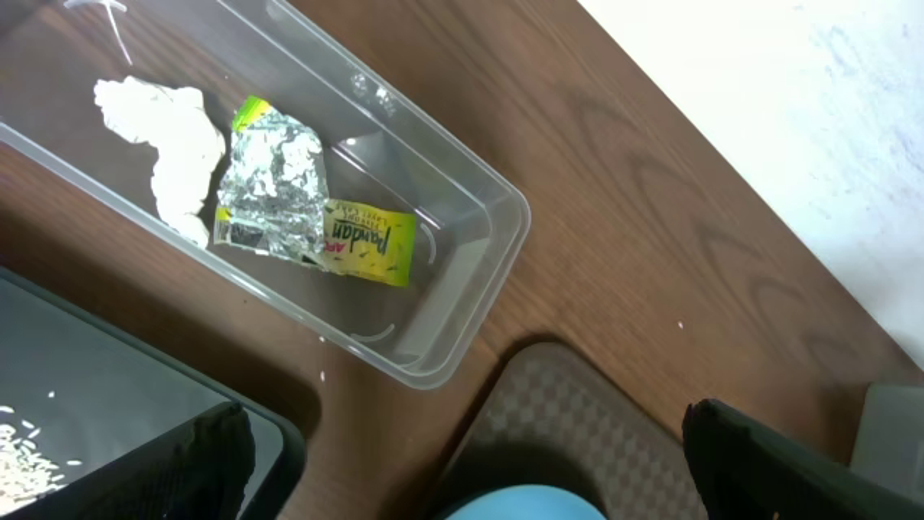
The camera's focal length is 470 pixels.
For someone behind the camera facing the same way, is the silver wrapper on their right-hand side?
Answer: no
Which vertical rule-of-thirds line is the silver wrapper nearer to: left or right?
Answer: left
